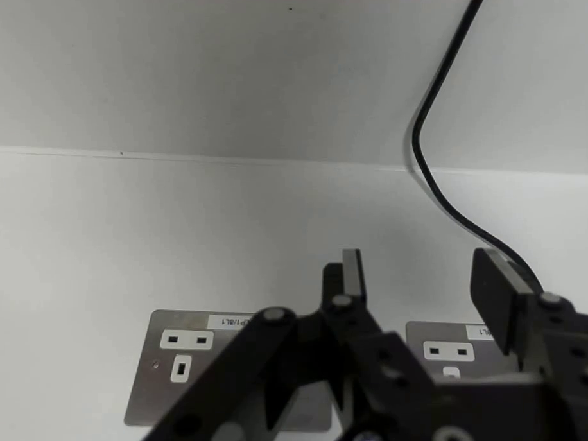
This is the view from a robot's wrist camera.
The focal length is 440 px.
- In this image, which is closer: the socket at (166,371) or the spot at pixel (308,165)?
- The socket at (166,371).
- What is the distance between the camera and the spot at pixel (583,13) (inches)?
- 11.6 inches.
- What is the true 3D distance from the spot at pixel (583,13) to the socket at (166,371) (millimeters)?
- approx 398 millimeters
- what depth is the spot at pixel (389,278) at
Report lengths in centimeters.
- Close to 37.4 centimeters.
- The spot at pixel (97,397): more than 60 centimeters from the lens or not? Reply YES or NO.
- NO
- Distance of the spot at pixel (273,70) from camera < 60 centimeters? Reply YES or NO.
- YES
